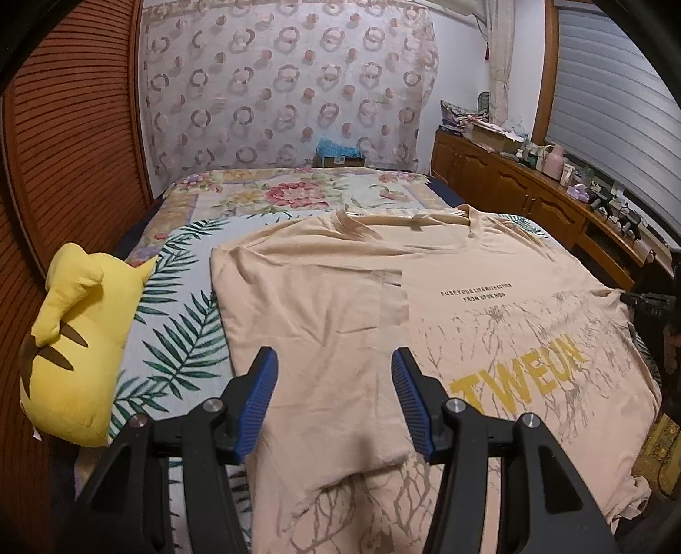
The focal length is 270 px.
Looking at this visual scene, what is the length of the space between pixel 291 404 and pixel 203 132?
210.0 centimetres

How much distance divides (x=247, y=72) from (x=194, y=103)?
448 millimetres

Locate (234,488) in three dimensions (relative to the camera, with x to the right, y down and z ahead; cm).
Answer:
(-6.1, 12.2, 10.8)

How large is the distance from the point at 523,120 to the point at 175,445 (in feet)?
7.970

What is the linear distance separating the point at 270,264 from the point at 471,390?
0.214 meters

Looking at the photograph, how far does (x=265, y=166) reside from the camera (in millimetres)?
1910

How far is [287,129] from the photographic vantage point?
177.2cm

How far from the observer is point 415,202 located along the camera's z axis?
1.163 meters

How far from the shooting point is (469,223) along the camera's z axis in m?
0.386

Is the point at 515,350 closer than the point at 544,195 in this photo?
Yes

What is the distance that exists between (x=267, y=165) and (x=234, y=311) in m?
1.982

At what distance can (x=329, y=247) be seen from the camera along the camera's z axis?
0.290 meters

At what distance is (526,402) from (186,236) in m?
0.408

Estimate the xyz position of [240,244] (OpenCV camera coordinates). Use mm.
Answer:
(-112, -37, 284)

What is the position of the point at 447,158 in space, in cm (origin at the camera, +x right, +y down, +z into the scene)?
(91.8, -101.9, 198.8)

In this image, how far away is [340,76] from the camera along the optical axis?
1587mm

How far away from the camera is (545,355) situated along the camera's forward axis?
0.198m

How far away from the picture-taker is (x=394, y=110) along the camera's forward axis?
5.937 feet

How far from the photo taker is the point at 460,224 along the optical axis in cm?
38.2

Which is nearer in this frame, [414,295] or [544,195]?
[414,295]

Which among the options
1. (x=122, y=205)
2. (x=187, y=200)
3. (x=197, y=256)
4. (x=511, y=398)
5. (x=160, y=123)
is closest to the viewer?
(x=511, y=398)

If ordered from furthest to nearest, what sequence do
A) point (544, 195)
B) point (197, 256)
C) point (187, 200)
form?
1. point (544, 195)
2. point (187, 200)
3. point (197, 256)

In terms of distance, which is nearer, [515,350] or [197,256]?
[515,350]
